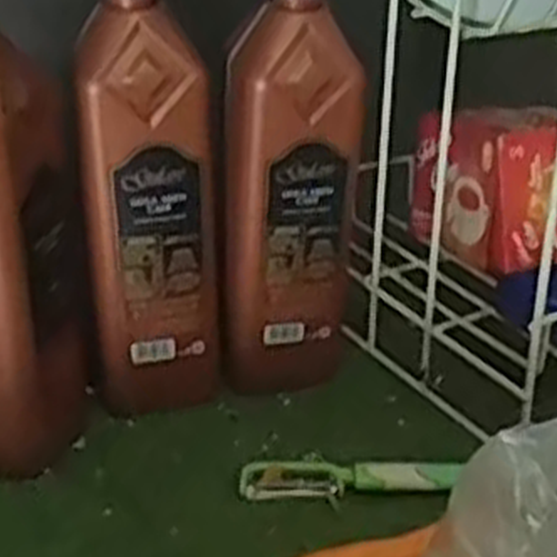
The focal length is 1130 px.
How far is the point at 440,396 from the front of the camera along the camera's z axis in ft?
2.31

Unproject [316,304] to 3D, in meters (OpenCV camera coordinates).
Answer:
(0.023, 0.016, 0.693)

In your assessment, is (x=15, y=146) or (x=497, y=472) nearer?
(x=497, y=472)

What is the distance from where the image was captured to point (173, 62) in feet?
1.99

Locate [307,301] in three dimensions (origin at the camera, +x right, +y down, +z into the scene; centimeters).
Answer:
(1.8, 1.4, 69.1)

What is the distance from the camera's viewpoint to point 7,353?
593 millimetres

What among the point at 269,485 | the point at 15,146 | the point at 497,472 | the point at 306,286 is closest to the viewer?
the point at 497,472

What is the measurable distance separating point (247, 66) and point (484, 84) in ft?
1.11

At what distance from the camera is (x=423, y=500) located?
0.61 m

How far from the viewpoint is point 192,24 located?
4.504 feet

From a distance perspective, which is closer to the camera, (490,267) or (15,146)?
(15,146)

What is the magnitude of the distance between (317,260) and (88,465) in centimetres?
17.6

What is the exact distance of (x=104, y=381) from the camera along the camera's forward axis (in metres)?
0.68

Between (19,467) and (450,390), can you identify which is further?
(450,390)

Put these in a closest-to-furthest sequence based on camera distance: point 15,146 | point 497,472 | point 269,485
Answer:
point 497,472 < point 15,146 < point 269,485

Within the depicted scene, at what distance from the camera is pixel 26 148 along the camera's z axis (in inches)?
22.33

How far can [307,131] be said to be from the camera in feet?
2.07

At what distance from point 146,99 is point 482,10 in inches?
7.68

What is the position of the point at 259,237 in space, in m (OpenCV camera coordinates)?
(-0.011, -0.024, 0.657)

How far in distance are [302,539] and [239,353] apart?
145mm

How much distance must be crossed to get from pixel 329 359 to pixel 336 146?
0.446 feet

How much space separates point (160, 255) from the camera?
645 millimetres
